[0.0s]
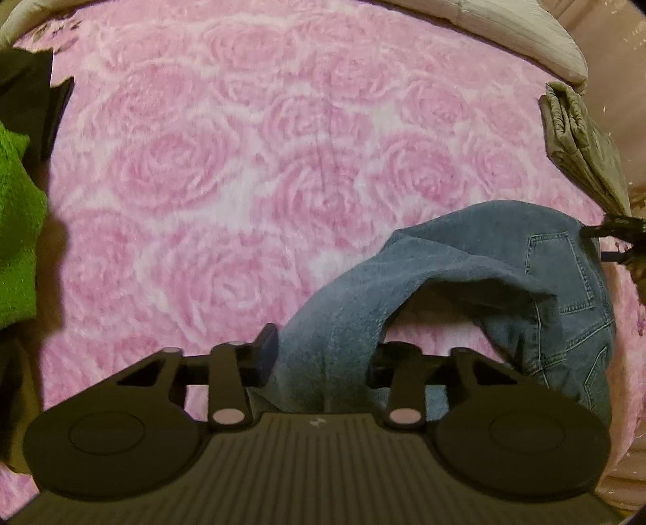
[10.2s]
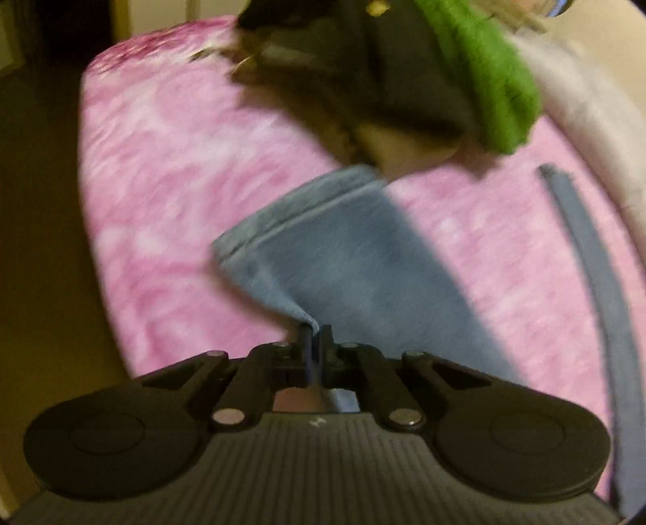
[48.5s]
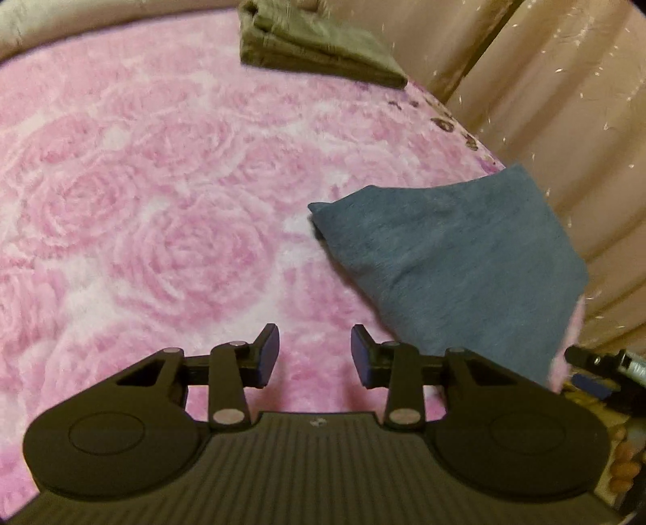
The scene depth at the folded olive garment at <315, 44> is 0.38 m.
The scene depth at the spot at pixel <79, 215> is 0.20 m.
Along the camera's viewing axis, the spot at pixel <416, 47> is 0.94 m out.
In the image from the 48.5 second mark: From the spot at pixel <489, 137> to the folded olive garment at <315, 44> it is 0.84 m.
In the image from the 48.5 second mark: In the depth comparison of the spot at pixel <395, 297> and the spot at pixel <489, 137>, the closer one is the spot at pixel <395, 297>.
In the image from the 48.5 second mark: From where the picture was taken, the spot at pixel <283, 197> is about 0.28 m away.
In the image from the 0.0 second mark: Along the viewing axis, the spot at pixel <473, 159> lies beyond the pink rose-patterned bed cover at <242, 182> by 0.08 m.
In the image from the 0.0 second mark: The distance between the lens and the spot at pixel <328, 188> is 0.28 m.
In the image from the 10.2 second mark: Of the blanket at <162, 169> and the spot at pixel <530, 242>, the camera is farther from the spot at pixel <530, 242>.
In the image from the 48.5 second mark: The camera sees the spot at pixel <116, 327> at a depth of 0.17 m.
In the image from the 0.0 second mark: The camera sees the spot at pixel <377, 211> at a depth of 0.28 m.
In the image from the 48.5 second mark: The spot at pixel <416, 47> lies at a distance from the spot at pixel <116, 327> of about 1.28 m.
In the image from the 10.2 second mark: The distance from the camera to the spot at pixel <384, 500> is 0.04 m.
